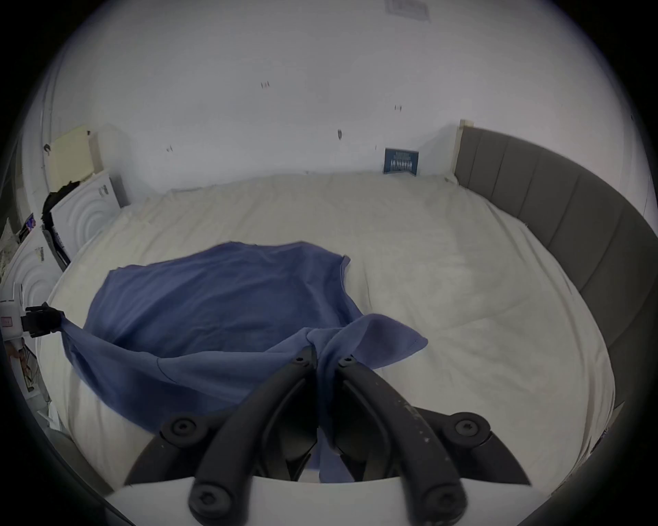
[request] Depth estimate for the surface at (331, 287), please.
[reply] 26.4 cm
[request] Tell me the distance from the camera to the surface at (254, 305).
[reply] 26.0 cm
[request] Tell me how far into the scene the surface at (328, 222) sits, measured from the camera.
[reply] 43.9 cm
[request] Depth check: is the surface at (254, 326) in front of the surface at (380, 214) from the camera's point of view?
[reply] yes
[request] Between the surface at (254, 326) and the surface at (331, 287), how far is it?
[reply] 11.7 cm
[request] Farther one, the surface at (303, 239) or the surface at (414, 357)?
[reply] the surface at (303, 239)
